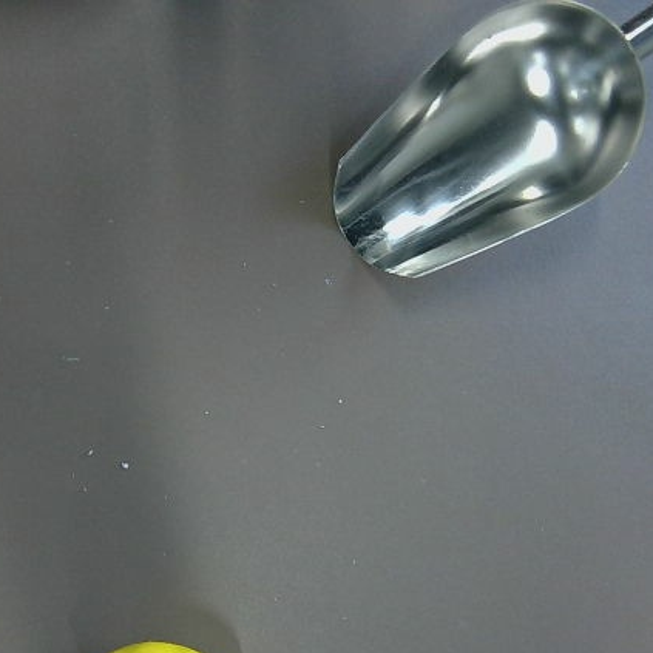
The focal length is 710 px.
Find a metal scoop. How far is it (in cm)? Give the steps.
Position in the image: (482, 138)
Endpoints: (458, 39), (600, 190)
Apparent span = √((600 - 458)² + (190 - 39)²) = 207 px
Physical span ≈ 9.6 cm
Distance = focal length · physical span / apparent span = 710 · 9.6 / 207 = 32.9 cm
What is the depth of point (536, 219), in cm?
34.0
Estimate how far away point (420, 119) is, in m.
0.337
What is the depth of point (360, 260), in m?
0.367
